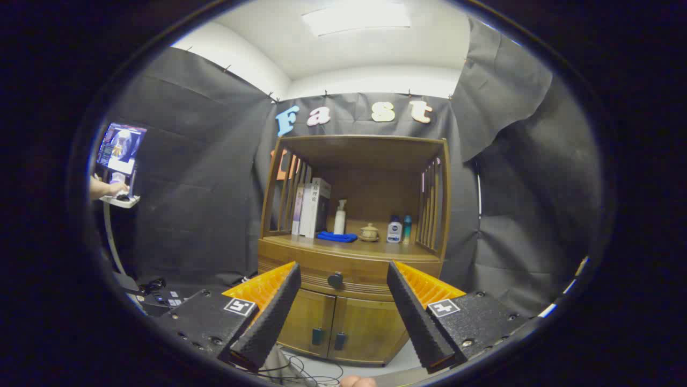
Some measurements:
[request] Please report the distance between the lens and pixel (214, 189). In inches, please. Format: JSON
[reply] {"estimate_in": 36.5}
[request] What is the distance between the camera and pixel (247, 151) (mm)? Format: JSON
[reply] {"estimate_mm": 1185}
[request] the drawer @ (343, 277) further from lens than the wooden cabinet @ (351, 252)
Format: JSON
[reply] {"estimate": false}
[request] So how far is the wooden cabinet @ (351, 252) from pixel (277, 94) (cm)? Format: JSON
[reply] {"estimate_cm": 206.1}
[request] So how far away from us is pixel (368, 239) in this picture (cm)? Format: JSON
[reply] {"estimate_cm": 67.1}
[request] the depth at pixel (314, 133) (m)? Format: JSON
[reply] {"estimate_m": 1.298}
